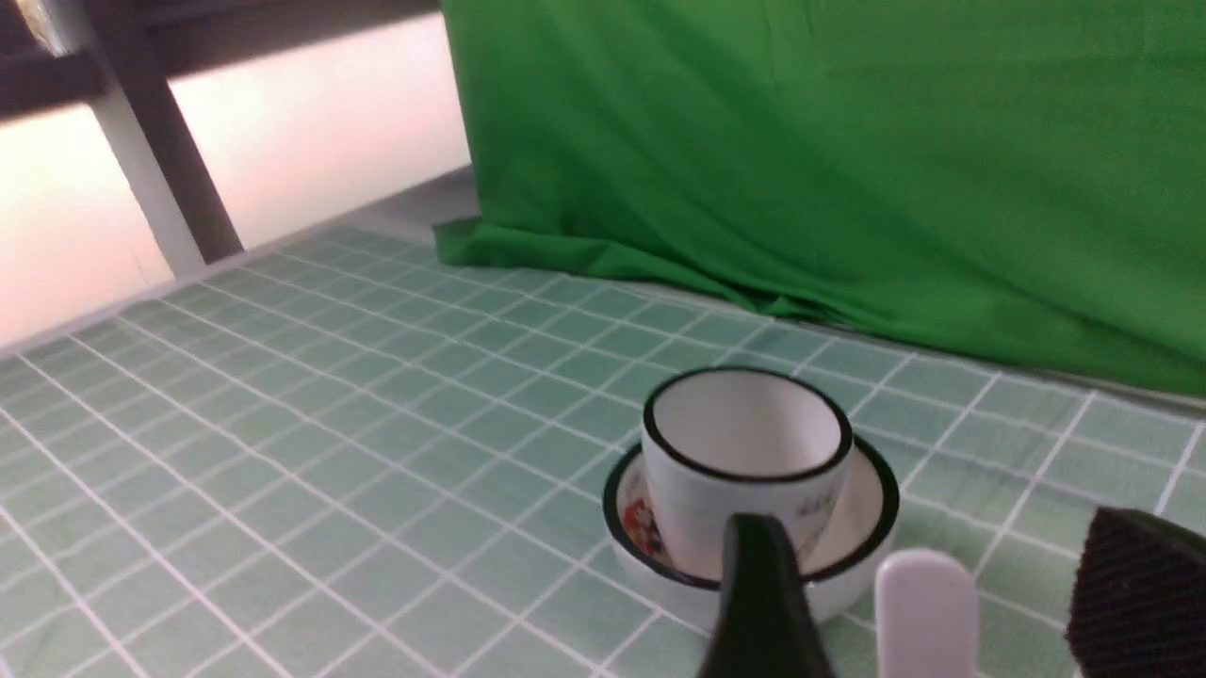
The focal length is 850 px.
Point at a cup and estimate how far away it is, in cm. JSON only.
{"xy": [747, 436], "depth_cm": 34.6}
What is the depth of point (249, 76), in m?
1.269
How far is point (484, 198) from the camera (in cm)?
74.3
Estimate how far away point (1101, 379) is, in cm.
45.1
